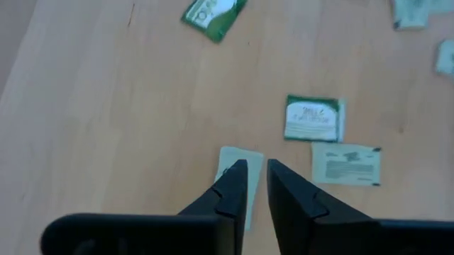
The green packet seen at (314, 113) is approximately 3.7 cm in width.
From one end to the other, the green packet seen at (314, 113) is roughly 5.2 cm.
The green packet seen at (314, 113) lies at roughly 19.5 cm from the camera.
